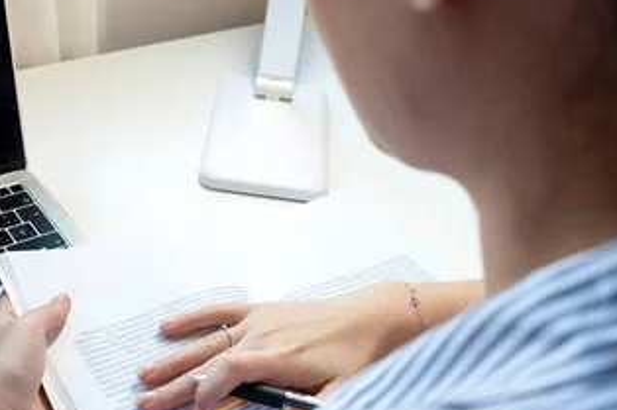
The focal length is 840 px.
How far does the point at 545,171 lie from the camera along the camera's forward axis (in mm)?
319

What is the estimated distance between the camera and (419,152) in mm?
358

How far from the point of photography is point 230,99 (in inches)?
36.3

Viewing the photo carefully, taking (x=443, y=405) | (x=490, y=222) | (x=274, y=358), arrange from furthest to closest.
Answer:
(x=274, y=358) > (x=490, y=222) > (x=443, y=405)

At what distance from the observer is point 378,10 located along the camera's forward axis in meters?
0.33

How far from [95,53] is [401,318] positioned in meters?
0.55

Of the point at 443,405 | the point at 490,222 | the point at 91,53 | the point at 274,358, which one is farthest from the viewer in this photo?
the point at 91,53

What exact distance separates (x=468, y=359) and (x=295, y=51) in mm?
660

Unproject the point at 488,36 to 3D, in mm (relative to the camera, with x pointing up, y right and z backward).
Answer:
(58, 61, -297)

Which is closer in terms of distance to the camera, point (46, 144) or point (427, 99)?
point (427, 99)

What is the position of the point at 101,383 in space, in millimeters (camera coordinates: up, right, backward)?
(-118, -136, -539)

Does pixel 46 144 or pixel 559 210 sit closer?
pixel 559 210

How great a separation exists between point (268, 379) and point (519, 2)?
1.12 feet

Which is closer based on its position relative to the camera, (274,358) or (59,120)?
(274,358)

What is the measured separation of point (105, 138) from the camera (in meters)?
0.84

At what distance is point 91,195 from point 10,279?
0.18 meters

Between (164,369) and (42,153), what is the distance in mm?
344

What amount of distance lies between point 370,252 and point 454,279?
0.07 metres

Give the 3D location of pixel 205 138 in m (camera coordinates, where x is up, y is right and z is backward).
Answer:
(0.07, -0.11, -0.86)

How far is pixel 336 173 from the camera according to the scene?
83 cm

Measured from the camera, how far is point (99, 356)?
558 millimetres

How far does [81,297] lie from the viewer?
60 centimetres

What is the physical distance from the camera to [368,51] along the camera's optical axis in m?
0.34
